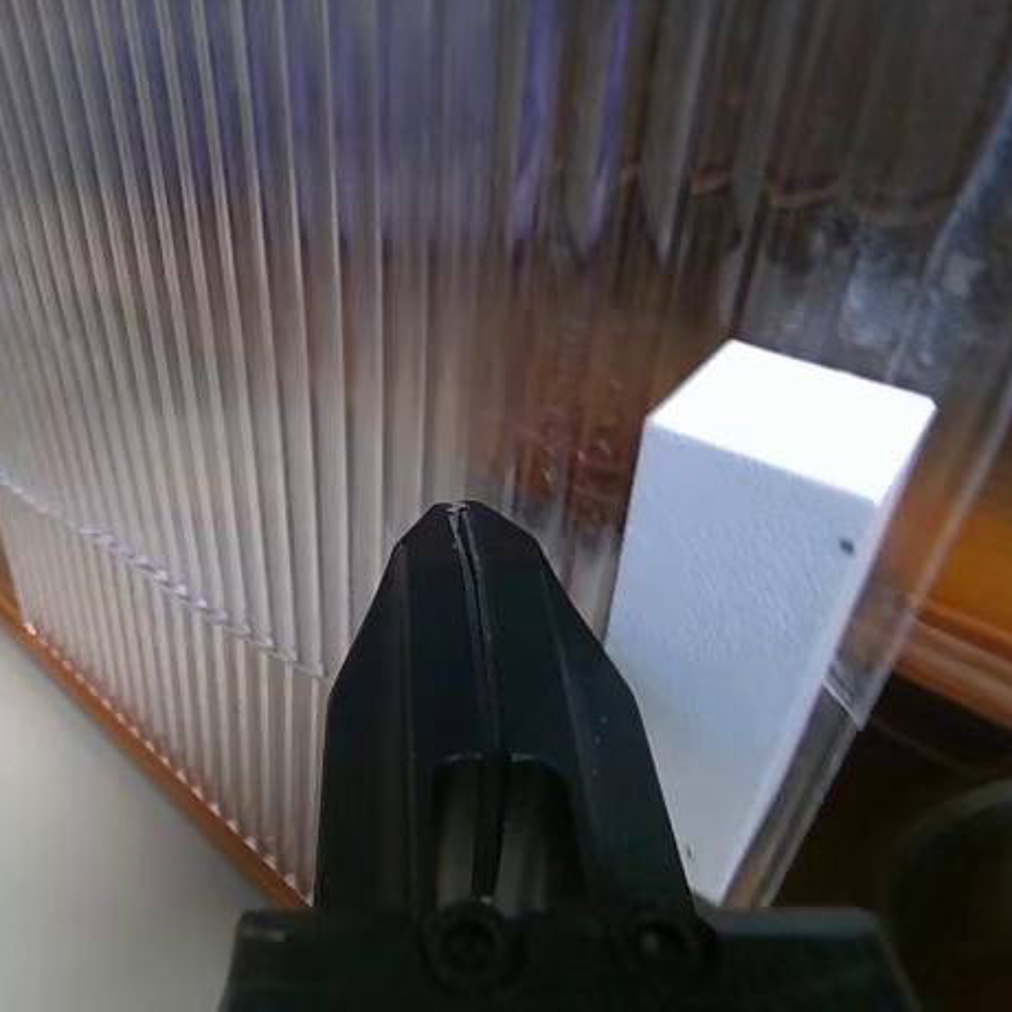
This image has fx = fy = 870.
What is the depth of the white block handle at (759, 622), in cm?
8.3
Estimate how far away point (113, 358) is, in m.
0.162
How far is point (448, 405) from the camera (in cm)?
11.6
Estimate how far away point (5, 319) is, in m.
0.179
